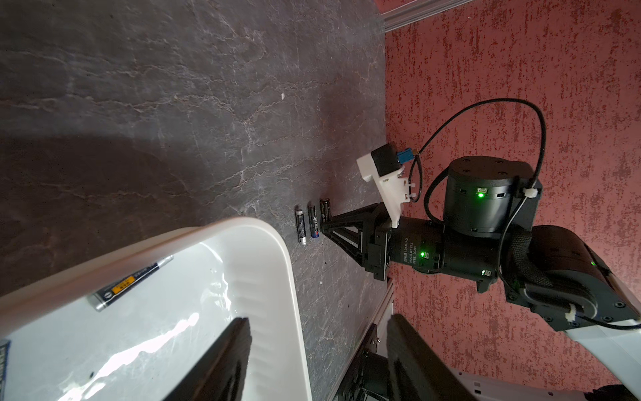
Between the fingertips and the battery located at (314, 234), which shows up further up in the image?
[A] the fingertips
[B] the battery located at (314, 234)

B

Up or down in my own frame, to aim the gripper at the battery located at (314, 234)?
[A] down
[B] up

A

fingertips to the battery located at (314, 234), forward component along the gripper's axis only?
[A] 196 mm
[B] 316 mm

A

